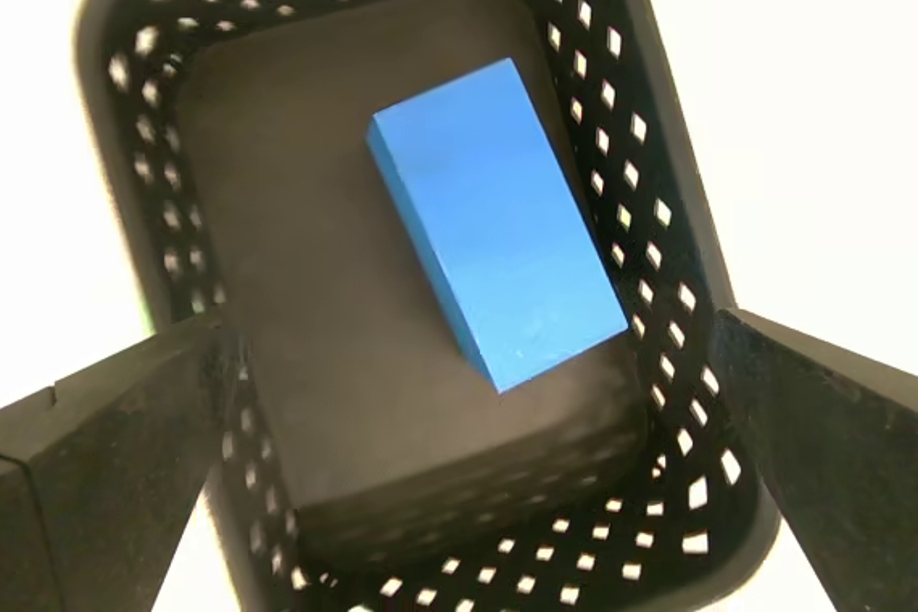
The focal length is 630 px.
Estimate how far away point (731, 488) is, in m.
0.17
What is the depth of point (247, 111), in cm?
19.8
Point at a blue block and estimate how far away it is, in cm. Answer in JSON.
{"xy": [461, 152], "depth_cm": 16.4}
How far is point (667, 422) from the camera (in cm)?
20.1
